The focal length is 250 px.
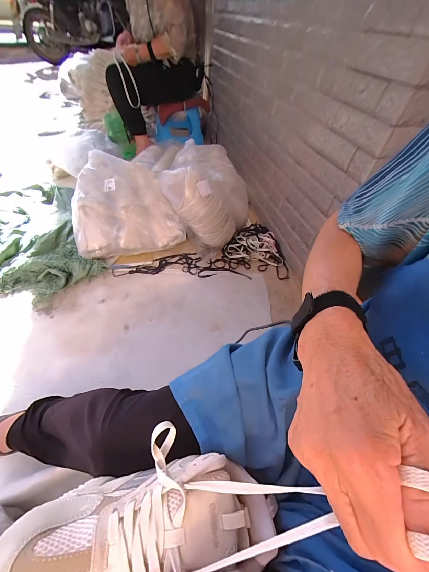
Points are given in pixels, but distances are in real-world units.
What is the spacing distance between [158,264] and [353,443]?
956mm

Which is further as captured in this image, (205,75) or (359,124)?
(205,75)

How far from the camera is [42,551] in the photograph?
183 millimetres

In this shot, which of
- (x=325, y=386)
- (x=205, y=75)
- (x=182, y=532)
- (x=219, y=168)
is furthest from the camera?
(x=205, y=75)

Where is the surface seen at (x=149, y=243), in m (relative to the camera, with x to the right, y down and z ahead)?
(-0.263, -0.169, 1.015)

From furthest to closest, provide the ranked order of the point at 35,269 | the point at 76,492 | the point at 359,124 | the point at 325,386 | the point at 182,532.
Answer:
the point at 35,269
the point at 359,124
the point at 76,492
the point at 182,532
the point at 325,386

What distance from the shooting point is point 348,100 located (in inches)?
25.08

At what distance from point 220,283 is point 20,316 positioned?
68.3cm

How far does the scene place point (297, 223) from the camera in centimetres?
93.5

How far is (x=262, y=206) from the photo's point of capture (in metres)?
1.20

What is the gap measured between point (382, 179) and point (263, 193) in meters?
0.98

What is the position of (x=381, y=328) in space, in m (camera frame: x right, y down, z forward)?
(0.165, 0.042, 0.249)

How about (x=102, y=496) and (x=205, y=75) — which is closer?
(x=102, y=496)

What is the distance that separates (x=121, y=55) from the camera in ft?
4.61

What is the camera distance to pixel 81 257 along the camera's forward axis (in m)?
0.95

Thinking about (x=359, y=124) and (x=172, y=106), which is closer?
(x=359, y=124)

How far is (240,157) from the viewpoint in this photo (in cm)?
132.6

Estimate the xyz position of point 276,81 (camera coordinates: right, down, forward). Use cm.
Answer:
(21.2, -69.6, 85.6)

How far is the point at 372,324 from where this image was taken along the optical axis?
260 mm

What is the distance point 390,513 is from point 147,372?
27.04 inches

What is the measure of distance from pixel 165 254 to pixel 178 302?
0.28m

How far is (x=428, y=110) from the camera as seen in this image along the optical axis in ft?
1.72

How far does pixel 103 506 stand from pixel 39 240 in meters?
1.08
